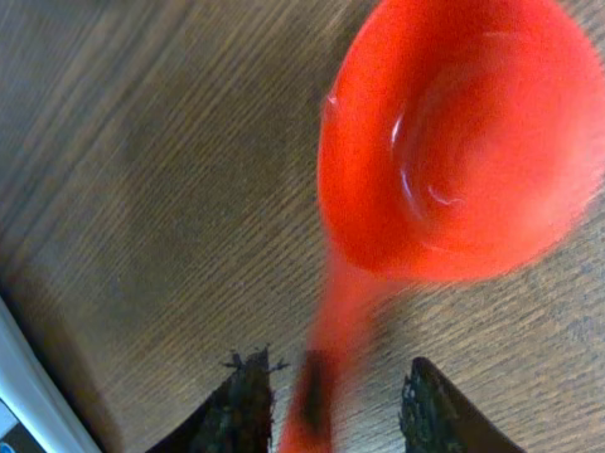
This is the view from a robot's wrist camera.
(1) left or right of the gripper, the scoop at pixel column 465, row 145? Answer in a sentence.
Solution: In this image, the scoop at pixel column 465, row 145 sits on the gripper's right.
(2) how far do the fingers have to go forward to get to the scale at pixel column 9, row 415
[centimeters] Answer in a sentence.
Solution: Along where the gripper points, the separation between its tips and the scale at pixel column 9, row 415 is 5.3 cm.
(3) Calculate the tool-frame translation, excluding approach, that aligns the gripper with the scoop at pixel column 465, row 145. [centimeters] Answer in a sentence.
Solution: To center the scoop at pixel column 465, row 145 on the tool axis, the gripper moves 2.9 cm right and 4.8 cm up.
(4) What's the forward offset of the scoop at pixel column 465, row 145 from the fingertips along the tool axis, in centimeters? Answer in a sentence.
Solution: Ignoring sideways offset, the scoop at pixel column 465, row 145 is ahead of the fingertips along the tool axis by 2.6 cm.
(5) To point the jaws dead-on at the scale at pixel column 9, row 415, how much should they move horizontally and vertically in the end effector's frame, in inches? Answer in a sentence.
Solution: To line the gripper up with the scale at pixel column 9, row 415 in its own frame, it should move 5.7 in left and 3.0 in down.
